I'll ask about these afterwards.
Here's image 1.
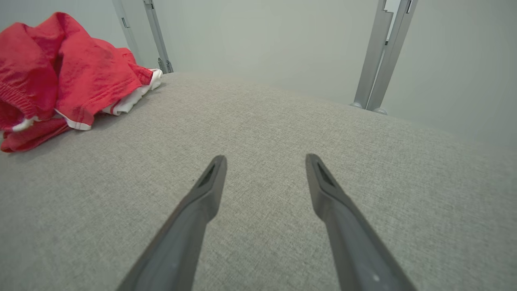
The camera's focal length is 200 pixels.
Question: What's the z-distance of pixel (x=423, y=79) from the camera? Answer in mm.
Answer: 448

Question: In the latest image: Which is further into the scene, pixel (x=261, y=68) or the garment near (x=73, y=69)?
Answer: pixel (x=261, y=68)

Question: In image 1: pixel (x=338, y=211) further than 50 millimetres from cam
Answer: Yes

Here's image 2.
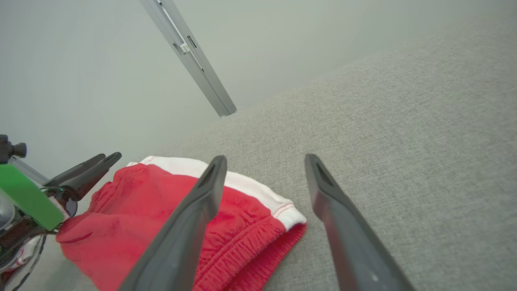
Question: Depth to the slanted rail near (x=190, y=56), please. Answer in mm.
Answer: 589

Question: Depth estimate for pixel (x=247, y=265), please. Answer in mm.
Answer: 129

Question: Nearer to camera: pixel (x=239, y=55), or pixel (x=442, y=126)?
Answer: pixel (x=442, y=126)

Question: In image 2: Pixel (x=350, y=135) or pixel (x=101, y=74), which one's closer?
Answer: pixel (x=350, y=135)

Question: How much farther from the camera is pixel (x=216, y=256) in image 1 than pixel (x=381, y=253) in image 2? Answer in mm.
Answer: 66

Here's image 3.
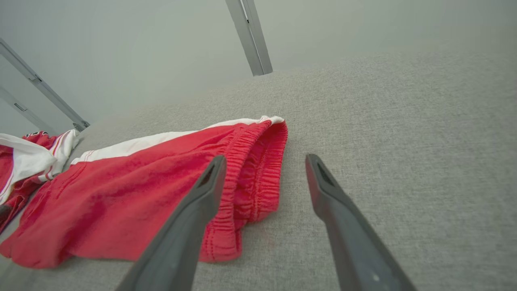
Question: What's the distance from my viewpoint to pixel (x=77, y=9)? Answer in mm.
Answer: 611

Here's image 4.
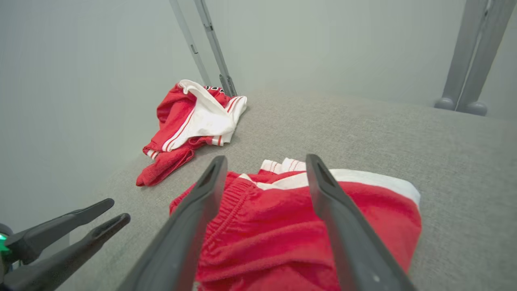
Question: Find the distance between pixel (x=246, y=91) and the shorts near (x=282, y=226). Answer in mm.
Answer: 1018

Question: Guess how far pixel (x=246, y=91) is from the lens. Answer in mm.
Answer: 1085

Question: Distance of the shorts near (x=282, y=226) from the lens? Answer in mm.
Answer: 131

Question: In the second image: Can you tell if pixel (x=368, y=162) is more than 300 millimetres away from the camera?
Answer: No

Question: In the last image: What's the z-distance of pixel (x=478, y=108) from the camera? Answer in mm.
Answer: 442

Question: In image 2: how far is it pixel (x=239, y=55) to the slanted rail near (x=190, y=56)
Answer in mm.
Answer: 150

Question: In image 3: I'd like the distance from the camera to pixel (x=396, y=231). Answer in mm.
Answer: 117

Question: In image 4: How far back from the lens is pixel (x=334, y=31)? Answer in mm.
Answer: 590

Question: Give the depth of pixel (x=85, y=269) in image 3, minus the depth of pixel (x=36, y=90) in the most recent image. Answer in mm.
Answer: -354

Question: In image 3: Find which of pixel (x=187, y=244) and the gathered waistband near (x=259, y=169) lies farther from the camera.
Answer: gathered waistband near (x=259, y=169)

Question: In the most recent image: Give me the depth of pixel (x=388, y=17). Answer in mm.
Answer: 477

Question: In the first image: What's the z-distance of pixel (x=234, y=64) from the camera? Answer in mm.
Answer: 779

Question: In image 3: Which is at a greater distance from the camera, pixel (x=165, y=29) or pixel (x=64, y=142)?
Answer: pixel (x=165, y=29)

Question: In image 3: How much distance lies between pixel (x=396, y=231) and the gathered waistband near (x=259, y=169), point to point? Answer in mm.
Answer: 97

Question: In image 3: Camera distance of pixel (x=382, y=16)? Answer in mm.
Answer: 494

